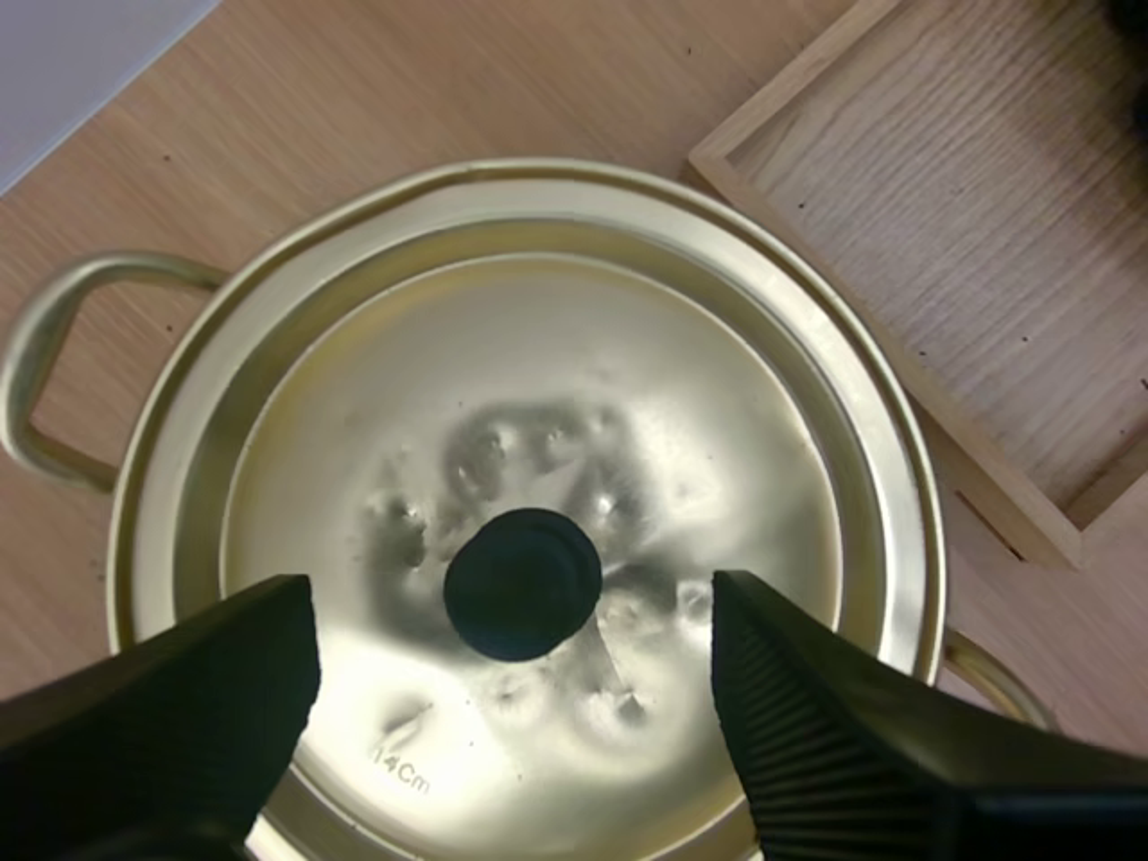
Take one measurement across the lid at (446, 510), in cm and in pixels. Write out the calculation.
Physical size ≈ 16.7 cm
Endpoints: (116, 512), (934, 508)
Apparent size = √((934 - 116)² + (512 - 508)²) = 818 px
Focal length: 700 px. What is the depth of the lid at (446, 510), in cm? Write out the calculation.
Distance = focal length × physical size / apparent size = 700 × 16.7 / 818 = 14.3 cm
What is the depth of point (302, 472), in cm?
14.6
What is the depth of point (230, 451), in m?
0.145
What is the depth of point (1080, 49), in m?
0.214
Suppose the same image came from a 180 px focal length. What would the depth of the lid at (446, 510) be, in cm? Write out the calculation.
Distance = focal length × physical size / apparent size = 180 × 16.7 / 818 = 3.7 cm
